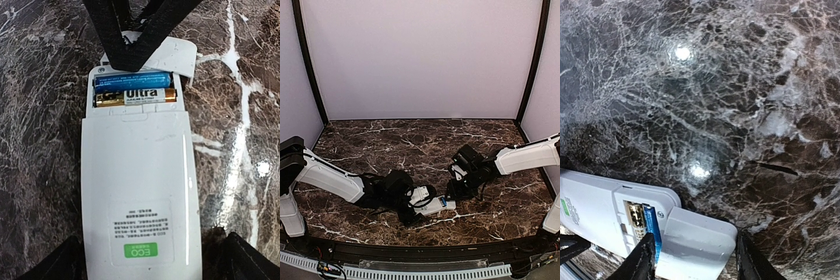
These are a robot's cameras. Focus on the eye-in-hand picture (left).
Operator: What does the arm have to do, in the gripper's frame, to bring its fingertips to the gold battery located at (x=135, y=95)?
A: left: 0 in; up: 3 in; forward: 2 in
B: left: 0 in; down: 3 in; forward: 2 in
Robot: A
Operator: How much farther forward along the gripper's axis is the white lid located at (x=171, y=56) than the fingertips?
A: 2 in
B: 4 in
Robot: A
Operator: How far is the blue battery located at (x=133, y=80) from where the fingertips are?
A: 3 in
B: 6 in
C: 11 in
D: 2 in
Robot: A
Operator: Which way to the white lid located at (x=171, y=56) from the tool tip, left or right?
A: left
B: right
Robot: B
Operator: how far away is the green sticker located at (x=140, y=252) from the camera in this shot
I need it in inches. No need to be exact.
Robot: 3 in
Operator: The remote located at (x=139, y=175) closer than 3 in to the fingertips?
A: Yes
B: No
Robot: A
